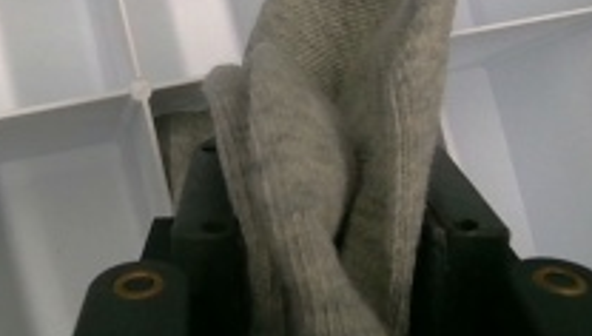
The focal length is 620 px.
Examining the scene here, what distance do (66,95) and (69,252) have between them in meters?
0.040

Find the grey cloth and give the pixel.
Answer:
(331, 152)

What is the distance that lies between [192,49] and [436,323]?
0.114m

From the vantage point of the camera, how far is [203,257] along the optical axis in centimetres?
7.5

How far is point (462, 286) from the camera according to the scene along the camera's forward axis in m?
0.075

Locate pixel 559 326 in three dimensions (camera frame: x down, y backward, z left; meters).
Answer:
(0.016, -0.064, -0.026)

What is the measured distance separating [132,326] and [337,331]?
0.075ft

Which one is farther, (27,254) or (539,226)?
(539,226)

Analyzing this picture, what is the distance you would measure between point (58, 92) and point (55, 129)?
0.037 metres

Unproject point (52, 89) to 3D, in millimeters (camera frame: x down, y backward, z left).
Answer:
(-20, -154, 62)

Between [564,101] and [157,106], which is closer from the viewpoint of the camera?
[157,106]

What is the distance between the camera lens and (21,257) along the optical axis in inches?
5.83

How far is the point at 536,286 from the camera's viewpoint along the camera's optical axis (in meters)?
0.070

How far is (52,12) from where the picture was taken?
156 mm

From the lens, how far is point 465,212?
0.263ft

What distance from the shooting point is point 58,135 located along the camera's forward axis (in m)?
0.130

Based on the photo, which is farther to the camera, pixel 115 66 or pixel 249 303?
pixel 115 66

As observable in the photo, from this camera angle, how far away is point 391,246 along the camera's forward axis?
76mm
